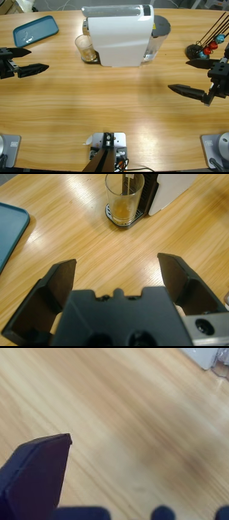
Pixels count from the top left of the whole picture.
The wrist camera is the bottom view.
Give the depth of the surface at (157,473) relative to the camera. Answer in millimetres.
It's roughly 266 mm from the lens.
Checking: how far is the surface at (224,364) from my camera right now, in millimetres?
The surface at (224,364) sits about 268 mm away.
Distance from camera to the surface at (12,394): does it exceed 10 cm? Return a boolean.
true
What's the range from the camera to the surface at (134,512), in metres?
Estimated at 0.258 m.
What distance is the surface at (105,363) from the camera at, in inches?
12.4 in.
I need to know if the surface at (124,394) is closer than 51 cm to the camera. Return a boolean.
true
